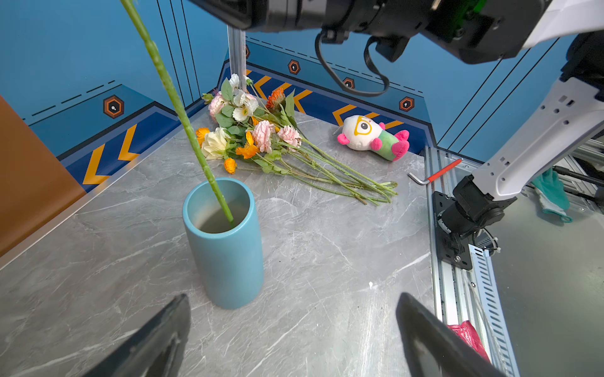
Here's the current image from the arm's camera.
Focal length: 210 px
Input: I need to line up with the blue vase. How far sideways?
Output: 6.5 cm to the left
Input: Tell me how far into the scene the orange bloom located at (250, 150) sits, measured from the camera.
Output: about 50.6 cm
Input: Is the orange bloom located at (250, 150) on the gripper's right or left side?
Output: left
